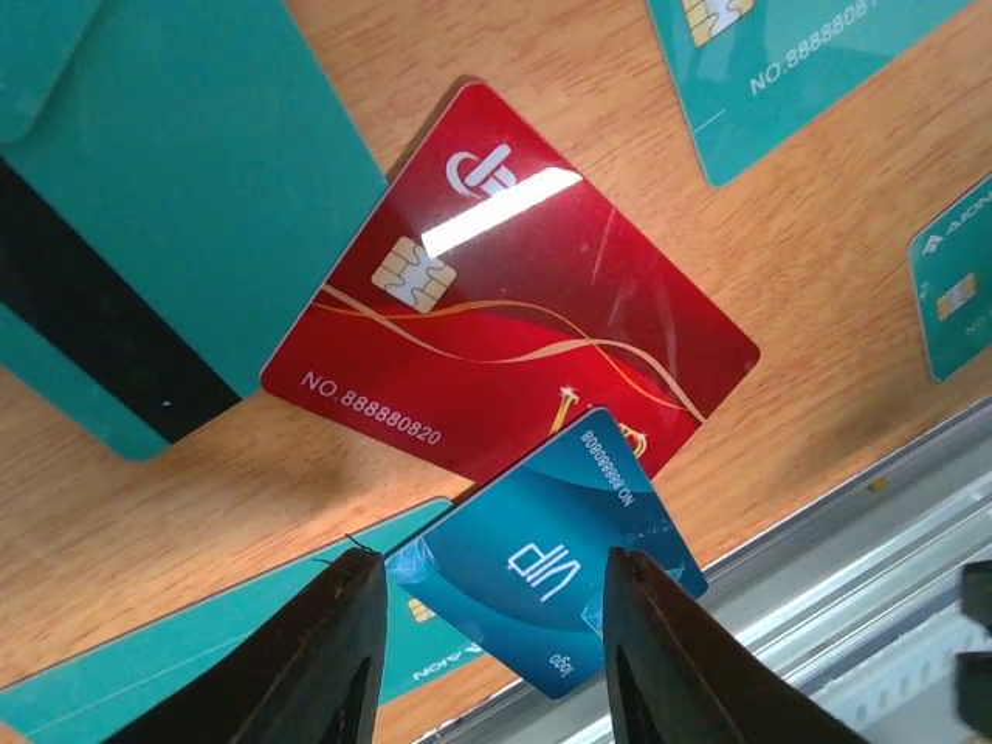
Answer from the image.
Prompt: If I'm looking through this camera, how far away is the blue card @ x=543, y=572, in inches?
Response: 5.3 in

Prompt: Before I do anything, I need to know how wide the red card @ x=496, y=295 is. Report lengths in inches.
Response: 2.1 in

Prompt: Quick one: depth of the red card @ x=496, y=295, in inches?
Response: 3.8 in

